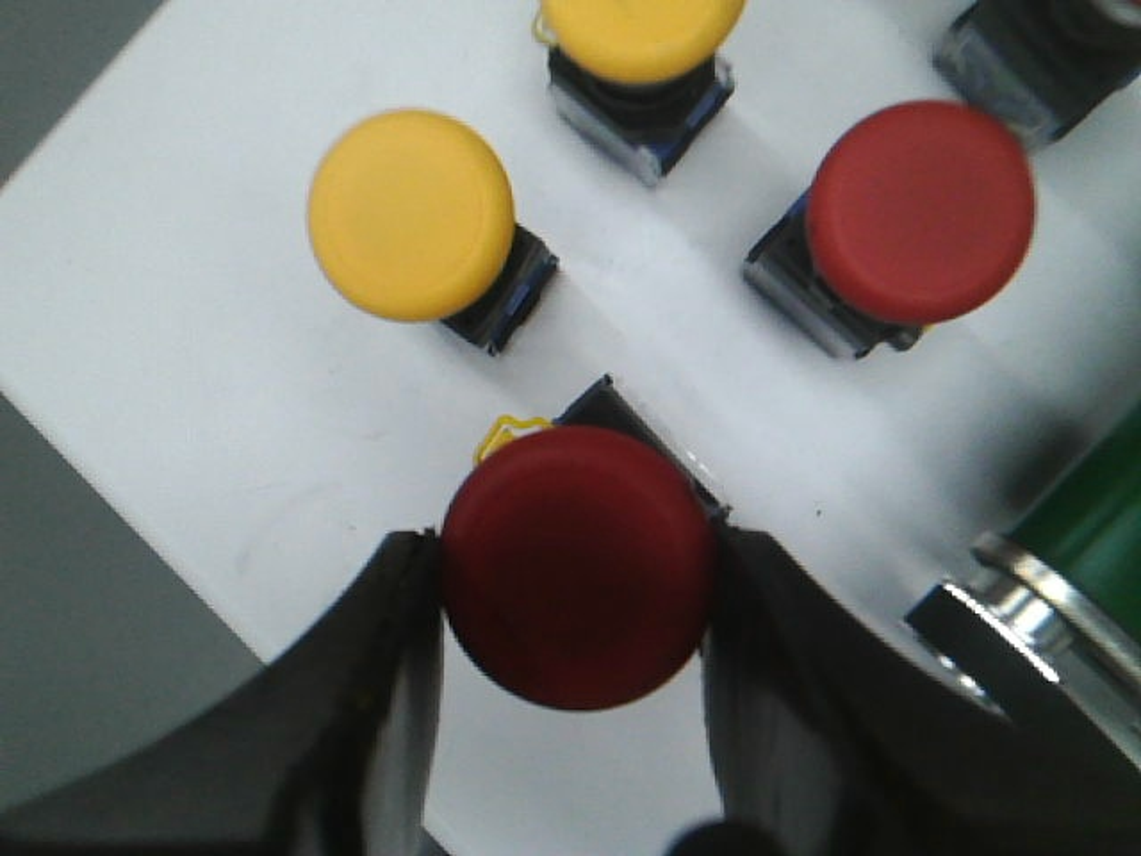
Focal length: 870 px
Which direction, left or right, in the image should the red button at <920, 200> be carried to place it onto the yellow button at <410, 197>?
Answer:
left
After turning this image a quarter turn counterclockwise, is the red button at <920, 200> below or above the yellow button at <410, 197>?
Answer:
above
